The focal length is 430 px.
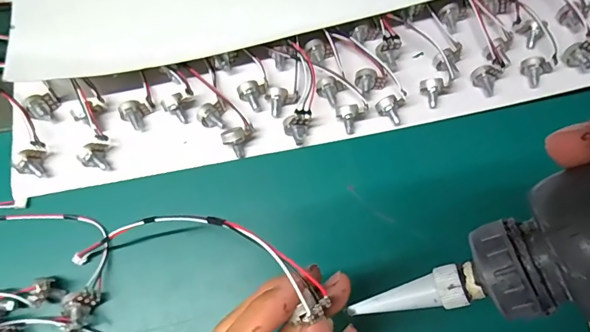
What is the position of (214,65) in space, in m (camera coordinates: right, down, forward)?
(-0.061, -0.076, 0.322)

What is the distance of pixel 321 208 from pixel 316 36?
0.13 meters

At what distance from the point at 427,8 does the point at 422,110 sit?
8.8cm

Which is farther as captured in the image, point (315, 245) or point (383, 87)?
point (383, 87)

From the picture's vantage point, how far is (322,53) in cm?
32.3

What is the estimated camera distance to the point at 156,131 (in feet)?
1.02

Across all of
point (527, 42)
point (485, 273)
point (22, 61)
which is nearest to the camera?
point (485, 273)

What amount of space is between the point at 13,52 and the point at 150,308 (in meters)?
0.19

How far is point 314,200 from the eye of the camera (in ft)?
0.99

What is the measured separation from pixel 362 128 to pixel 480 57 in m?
0.12

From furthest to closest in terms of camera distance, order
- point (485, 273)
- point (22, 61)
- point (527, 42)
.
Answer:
point (527, 42), point (22, 61), point (485, 273)

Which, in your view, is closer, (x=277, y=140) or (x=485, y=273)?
(x=485, y=273)

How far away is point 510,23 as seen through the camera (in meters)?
0.34

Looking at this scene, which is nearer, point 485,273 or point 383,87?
point 485,273

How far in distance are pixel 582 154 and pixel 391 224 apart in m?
0.17

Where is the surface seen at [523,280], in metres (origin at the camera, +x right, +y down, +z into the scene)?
(0.066, 0.033, 0.123)

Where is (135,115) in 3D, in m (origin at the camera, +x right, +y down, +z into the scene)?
(-0.114, -0.036, 0.303)

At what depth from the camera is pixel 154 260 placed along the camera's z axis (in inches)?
11.18

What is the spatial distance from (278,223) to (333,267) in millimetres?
48

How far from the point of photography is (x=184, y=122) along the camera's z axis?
0.31 metres

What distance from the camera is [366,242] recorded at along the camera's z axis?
28.7 cm

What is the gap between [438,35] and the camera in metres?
0.34

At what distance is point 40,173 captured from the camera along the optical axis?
29.0 centimetres
